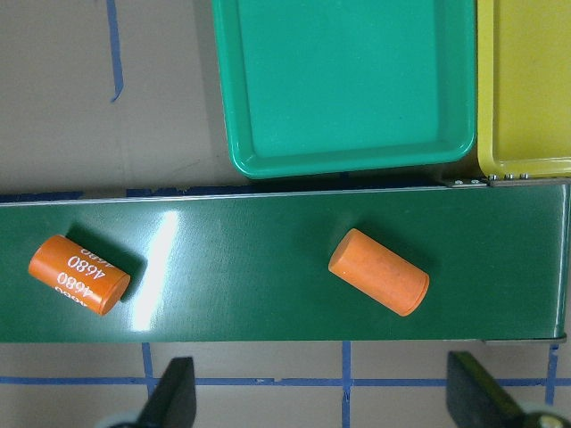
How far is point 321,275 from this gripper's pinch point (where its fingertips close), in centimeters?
24.5

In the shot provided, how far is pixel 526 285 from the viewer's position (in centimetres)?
38.8

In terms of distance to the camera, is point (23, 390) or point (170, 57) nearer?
point (170, 57)

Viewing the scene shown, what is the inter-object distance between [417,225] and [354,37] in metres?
0.201

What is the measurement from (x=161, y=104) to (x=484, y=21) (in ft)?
1.109

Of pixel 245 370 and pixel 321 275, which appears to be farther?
pixel 245 370

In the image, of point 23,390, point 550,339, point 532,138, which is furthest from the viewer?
point 23,390

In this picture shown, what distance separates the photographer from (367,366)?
0.495 metres

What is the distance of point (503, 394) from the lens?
114 millimetres

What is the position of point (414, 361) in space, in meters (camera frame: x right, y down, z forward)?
(0.150, 0.174, 0.490)

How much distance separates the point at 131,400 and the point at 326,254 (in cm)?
33.6

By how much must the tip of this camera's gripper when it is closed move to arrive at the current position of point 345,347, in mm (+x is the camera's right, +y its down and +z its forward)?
(57, 101, 332)

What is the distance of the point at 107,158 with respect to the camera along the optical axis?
0.474 meters

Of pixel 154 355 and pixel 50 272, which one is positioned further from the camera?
pixel 154 355

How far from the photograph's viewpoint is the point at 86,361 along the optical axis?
52.5 centimetres

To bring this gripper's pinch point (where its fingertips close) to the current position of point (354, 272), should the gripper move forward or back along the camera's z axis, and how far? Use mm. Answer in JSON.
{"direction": "forward", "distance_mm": 210}

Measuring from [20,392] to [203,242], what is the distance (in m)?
0.365

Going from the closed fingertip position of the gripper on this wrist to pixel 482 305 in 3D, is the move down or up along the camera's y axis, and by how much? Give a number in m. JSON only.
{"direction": "down", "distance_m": 0.030}

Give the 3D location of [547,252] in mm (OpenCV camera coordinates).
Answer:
(240, 36, 382)

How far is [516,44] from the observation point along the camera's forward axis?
16.33 inches

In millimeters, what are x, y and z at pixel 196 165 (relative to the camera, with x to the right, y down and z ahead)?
(-102, -55, 467)

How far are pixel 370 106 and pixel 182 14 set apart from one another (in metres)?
0.221

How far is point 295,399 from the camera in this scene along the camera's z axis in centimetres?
51.1

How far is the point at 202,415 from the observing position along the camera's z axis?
52.6 cm

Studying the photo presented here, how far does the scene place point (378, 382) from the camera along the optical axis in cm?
49.8

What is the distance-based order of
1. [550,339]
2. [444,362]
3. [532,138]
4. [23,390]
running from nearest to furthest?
[550,339]
[532,138]
[444,362]
[23,390]
